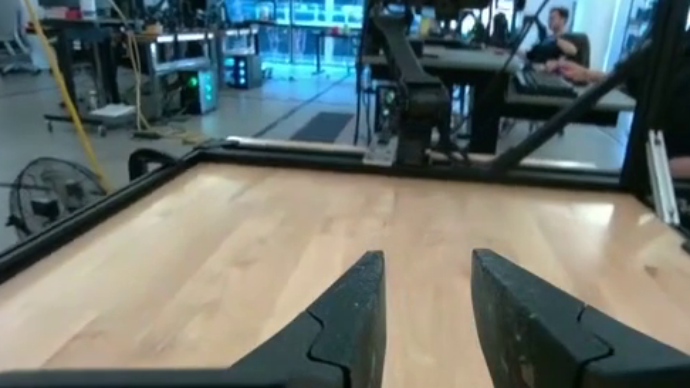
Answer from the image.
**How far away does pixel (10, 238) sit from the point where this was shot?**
The camera is 247.5 cm from pixel (10, 238).

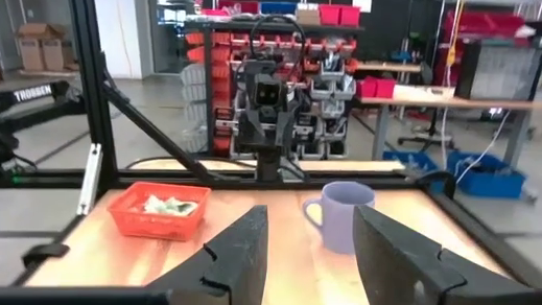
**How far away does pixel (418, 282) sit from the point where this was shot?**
The camera is 6.5 cm from pixel (418, 282).

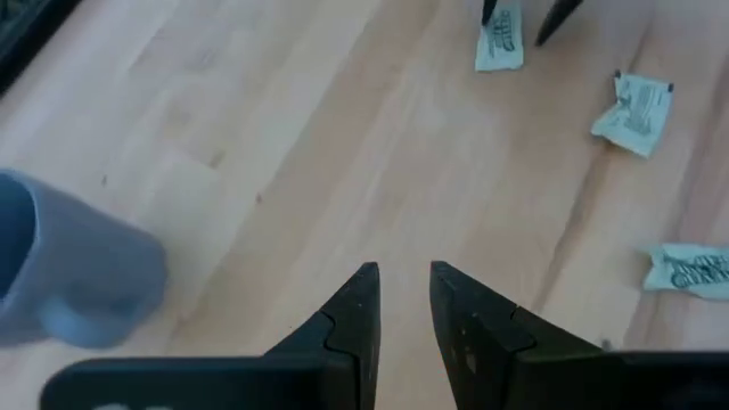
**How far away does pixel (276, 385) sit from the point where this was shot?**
The camera is 3.5 cm from pixel (276, 385).

